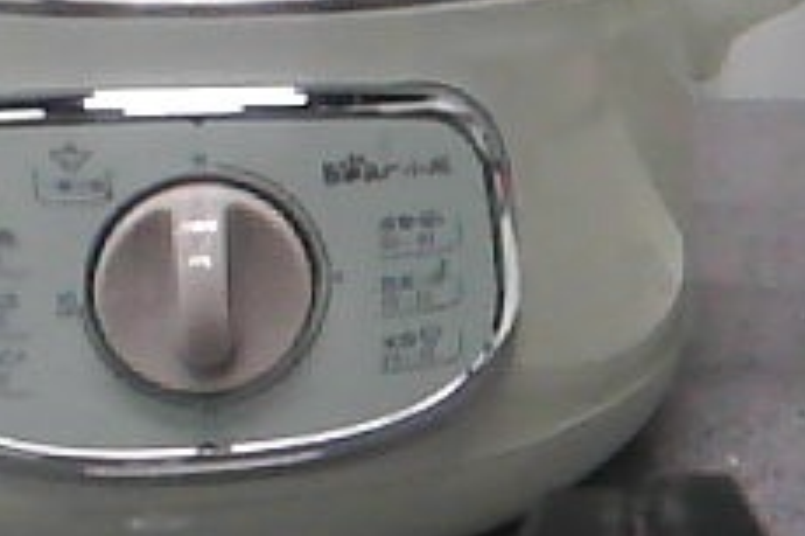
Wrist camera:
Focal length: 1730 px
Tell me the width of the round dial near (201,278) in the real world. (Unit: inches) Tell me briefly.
The breadth of the round dial near (201,278) is about 1.6 in.
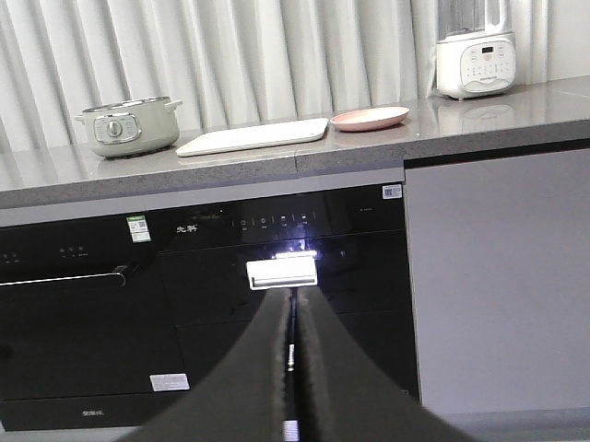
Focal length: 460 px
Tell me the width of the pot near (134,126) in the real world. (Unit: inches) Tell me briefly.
The breadth of the pot near (134,126) is about 5.5 in.
